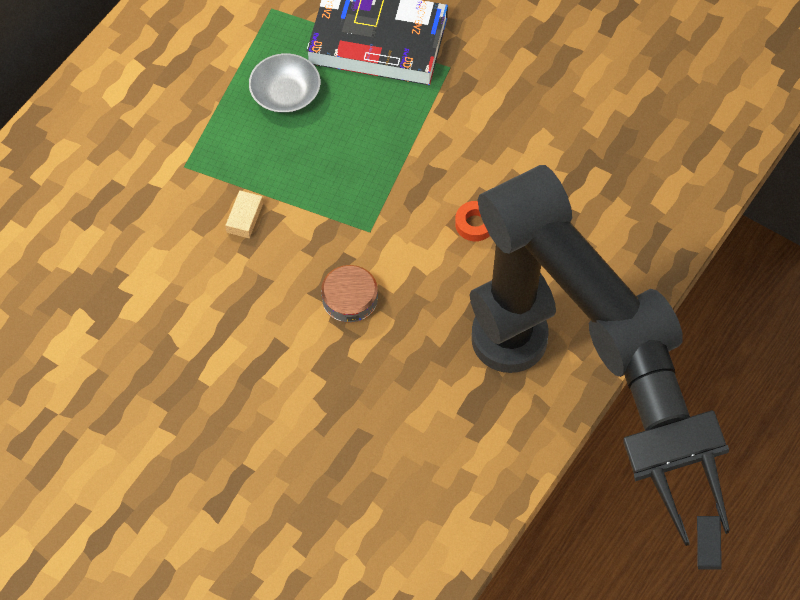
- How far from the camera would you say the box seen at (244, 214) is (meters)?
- 2.99 m
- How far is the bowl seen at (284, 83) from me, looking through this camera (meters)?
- 3.13 m
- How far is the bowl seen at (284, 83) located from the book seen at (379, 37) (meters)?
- 0.17 m
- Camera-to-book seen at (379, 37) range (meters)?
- 3.14 m
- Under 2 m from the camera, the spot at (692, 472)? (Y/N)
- N
